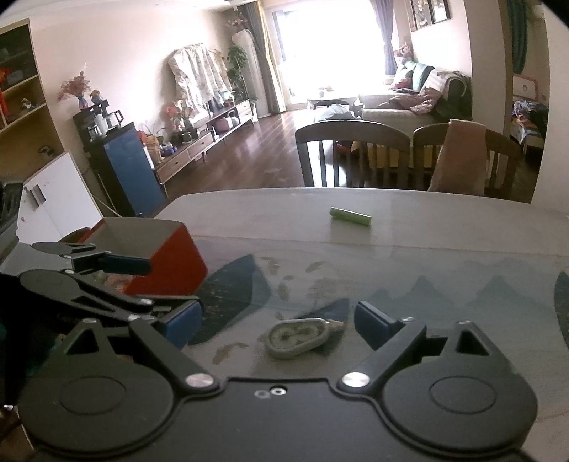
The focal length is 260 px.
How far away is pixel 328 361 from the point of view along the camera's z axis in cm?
28.7

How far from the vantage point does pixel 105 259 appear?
0.669 ft

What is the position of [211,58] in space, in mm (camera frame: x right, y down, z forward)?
(-995, -2765, 3157)

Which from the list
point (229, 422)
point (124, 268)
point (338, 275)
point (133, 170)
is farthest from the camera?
point (133, 170)

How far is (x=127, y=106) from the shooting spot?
2242mm

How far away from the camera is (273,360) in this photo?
302mm

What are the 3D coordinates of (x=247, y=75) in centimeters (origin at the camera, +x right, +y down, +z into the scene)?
(-53.4, -289.8, 390.6)

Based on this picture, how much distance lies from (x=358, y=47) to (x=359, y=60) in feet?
0.788

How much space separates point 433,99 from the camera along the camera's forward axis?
1.369 metres

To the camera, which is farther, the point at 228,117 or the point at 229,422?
the point at 228,117

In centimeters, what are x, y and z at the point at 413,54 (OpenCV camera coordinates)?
(216.0, -301.2, 301.6)

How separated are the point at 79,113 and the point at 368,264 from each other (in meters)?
2.569

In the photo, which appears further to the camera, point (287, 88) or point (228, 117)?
point (287, 88)

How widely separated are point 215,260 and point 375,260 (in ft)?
0.900

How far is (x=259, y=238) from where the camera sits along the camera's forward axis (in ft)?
1.622

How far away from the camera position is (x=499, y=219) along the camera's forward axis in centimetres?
38.5

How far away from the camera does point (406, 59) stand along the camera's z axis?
3145mm

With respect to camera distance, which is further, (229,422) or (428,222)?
(428,222)

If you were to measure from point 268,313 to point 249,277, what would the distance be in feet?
0.268

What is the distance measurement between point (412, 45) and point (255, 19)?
268.1 centimetres

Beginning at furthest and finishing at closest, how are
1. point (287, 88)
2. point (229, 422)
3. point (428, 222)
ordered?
point (287, 88)
point (428, 222)
point (229, 422)

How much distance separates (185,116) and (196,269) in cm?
316.5

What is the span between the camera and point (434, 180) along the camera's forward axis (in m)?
0.850
